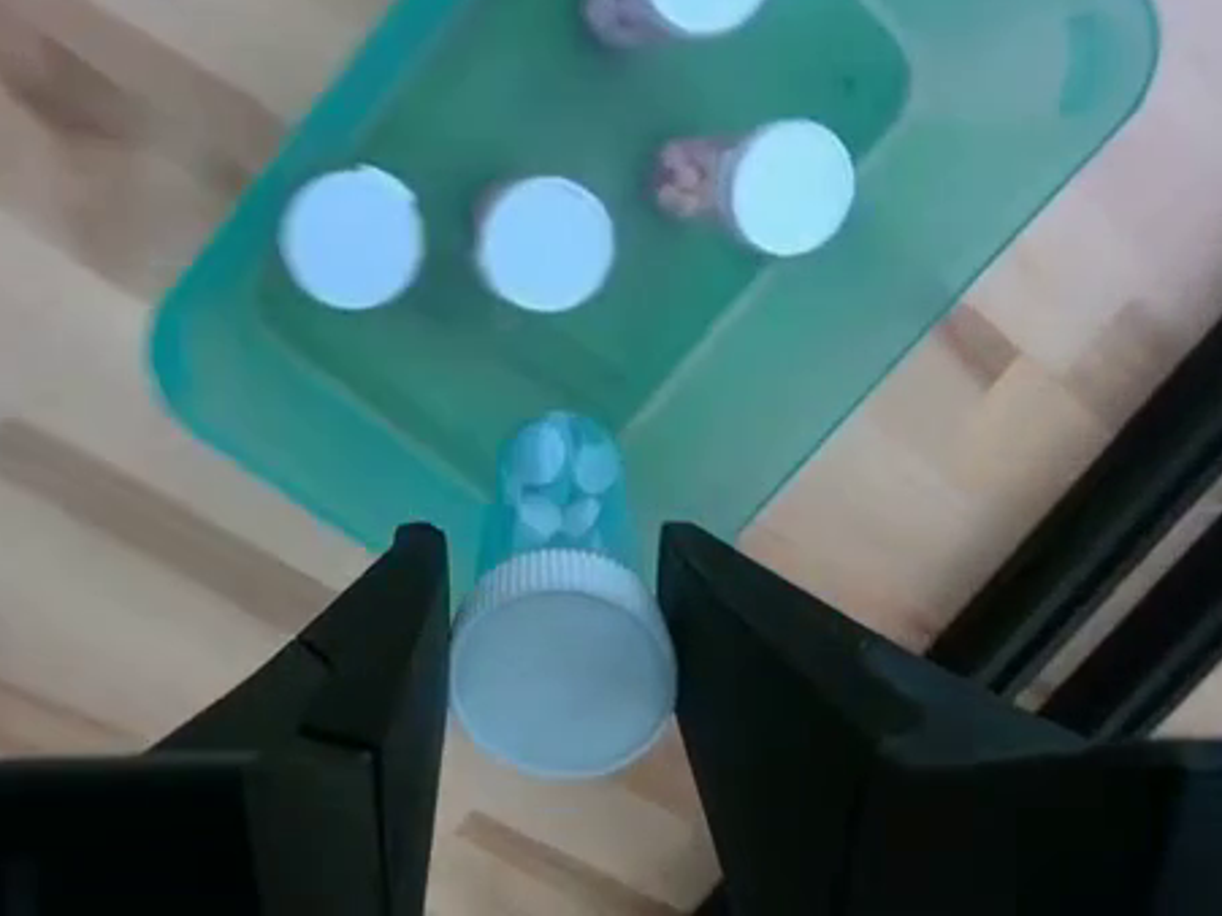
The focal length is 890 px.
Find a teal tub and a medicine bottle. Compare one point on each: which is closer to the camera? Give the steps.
Teal tub: at (1039, 63), depth: about 19.1 cm
Medicine bottle: at (559, 605), depth: about 9.7 cm
Depths: 9.7 < 19.1
Answer: medicine bottle
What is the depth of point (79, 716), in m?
0.264
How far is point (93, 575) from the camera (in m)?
0.252
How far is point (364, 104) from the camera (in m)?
0.223
